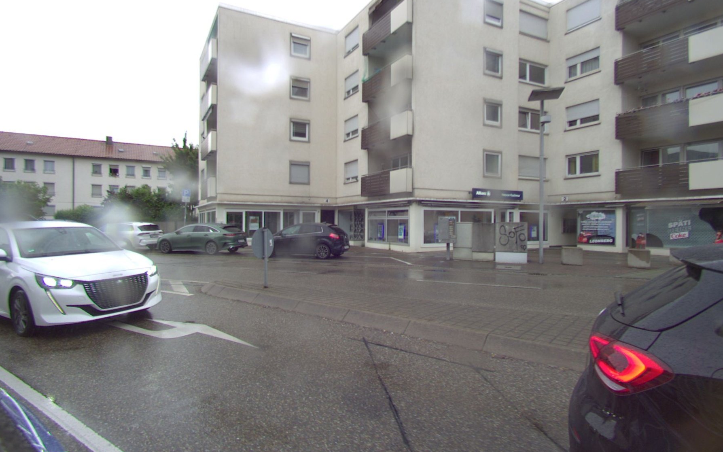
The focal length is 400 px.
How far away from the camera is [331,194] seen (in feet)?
91.3

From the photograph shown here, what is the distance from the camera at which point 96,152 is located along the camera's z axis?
5146 cm

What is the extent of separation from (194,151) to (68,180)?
2224 cm

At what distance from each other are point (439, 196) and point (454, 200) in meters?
0.83

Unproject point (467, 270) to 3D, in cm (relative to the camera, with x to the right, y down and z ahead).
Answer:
(416, 171, 1599)

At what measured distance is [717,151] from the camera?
1948 centimetres

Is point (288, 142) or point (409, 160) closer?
point (409, 160)

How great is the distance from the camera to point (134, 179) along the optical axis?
52.4 metres

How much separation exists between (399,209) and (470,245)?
5.89 meters

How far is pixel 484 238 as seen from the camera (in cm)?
1570

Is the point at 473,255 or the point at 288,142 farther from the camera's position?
the point at 288,142

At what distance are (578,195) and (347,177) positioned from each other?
13.7 m

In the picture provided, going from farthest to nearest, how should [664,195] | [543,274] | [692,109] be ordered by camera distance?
1. [664,195]
2. [692,109]
3. [543,274]

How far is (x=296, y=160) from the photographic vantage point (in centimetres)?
2658

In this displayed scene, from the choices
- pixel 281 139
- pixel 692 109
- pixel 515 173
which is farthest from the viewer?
pixel 281 139

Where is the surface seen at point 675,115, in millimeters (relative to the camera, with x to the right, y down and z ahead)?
(14257, -4887, 18840)

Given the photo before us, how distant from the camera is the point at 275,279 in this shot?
34.0 feet

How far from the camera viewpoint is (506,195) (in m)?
22.6

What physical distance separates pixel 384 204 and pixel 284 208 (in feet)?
24.2

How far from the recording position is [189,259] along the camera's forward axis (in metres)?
17.1

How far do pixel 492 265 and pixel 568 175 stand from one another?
38.8 feet

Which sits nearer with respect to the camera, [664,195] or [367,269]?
[367,269]

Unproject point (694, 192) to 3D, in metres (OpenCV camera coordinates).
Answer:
(14.85, -1.47, 18.61)
